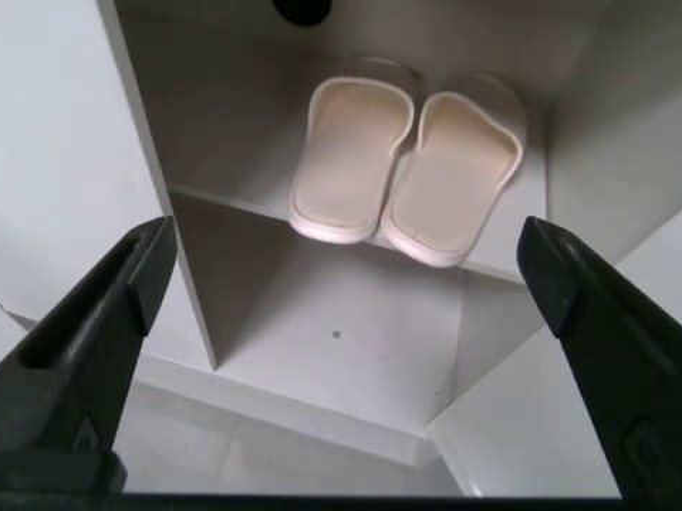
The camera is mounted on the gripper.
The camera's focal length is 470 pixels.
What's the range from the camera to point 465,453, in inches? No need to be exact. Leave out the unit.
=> 19
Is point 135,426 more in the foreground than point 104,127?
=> No
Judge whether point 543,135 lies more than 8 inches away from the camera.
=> Yes
